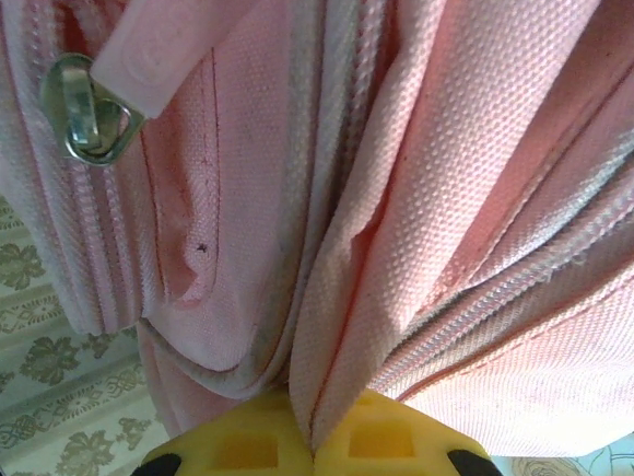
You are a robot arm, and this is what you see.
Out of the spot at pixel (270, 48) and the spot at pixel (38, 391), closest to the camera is the spot at pixel (270, 48).
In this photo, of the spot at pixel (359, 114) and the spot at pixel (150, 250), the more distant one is the spot at pixel (150, 250).
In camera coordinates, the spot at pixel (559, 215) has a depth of 6.3 cm.
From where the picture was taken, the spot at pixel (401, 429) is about 7.0 cm away.
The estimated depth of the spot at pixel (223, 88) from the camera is 7.1 cm.
